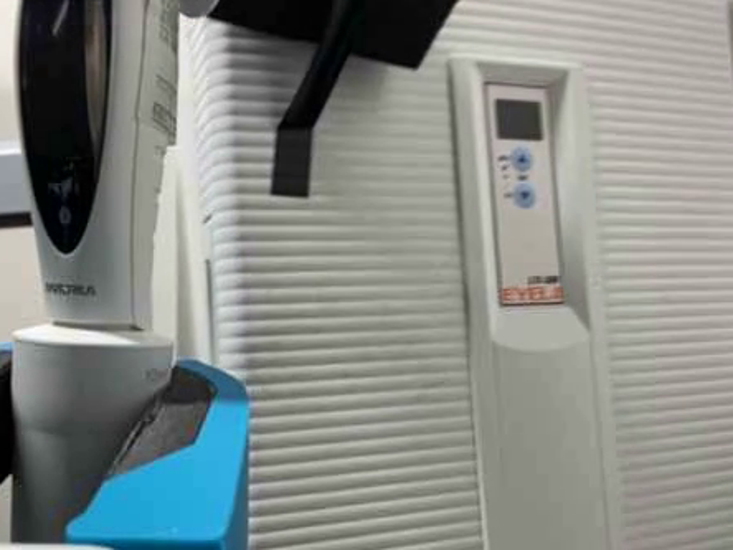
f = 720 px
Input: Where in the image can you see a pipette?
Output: <94, 136>
